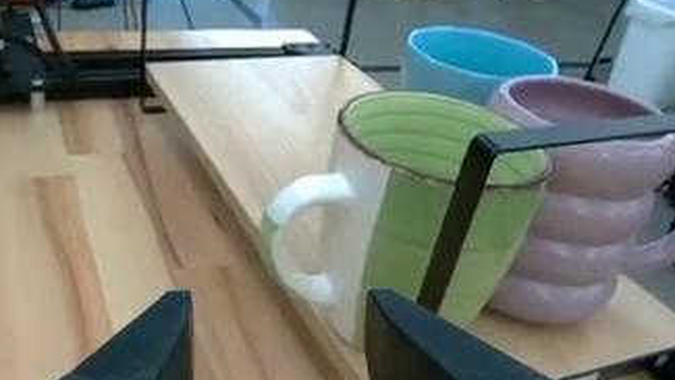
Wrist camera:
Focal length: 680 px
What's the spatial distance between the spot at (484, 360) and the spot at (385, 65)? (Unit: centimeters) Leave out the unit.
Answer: 301.3
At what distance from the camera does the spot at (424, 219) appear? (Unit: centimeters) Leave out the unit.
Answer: 25.8
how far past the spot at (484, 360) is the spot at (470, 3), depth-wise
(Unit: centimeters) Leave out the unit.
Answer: 404.7
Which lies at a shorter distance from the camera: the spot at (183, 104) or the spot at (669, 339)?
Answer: spot at (669, 339)
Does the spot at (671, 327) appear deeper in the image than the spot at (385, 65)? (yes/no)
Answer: No
